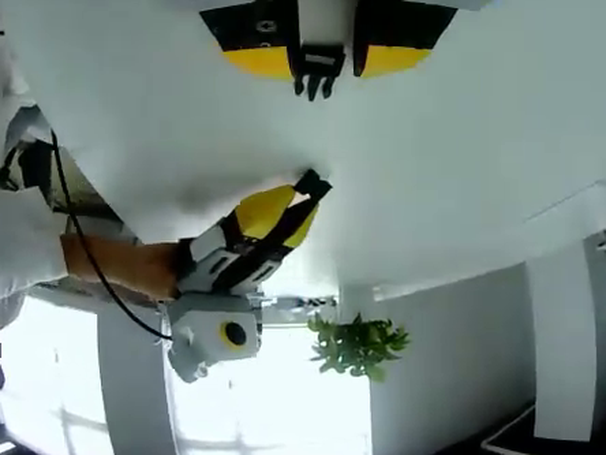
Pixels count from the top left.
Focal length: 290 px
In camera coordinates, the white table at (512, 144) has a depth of 17.3 centimeters.
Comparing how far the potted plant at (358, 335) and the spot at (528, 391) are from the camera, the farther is the spot at (528, 391).
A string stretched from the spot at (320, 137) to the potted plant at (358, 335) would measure 89.4 centimeters.
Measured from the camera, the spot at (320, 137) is 17.8 centimeters away.
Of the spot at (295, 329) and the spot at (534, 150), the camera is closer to the spot at (534, 150).
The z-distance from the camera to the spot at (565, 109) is 12.5 centimeters.
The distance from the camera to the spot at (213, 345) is 23.0 centimeters.
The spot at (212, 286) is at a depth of 26.8 centimeters.
